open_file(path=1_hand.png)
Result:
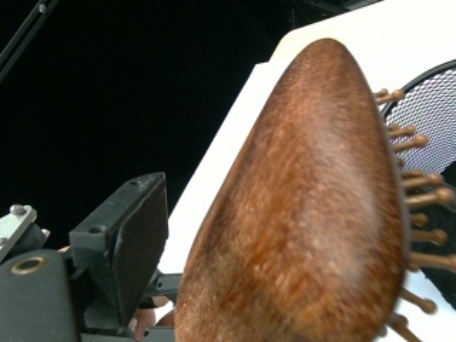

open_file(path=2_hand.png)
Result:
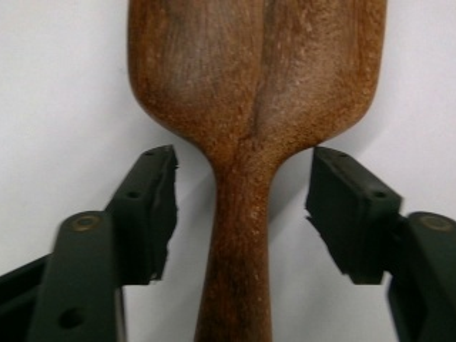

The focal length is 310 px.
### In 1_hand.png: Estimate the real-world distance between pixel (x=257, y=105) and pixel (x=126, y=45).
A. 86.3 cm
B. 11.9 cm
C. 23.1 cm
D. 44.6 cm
A

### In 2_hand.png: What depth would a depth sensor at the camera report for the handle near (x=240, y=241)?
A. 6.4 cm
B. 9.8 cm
B

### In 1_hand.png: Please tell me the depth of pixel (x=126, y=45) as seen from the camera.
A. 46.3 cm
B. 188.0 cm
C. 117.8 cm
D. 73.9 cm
C

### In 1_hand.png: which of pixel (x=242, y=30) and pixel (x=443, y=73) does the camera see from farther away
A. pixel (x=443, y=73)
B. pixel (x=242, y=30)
B

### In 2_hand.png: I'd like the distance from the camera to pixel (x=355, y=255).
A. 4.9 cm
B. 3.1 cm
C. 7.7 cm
C

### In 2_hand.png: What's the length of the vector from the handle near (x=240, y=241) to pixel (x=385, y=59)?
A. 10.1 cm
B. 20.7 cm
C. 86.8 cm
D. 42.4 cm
A

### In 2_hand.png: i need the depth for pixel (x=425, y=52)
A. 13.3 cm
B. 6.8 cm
A

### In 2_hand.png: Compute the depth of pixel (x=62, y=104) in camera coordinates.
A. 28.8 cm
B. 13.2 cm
B

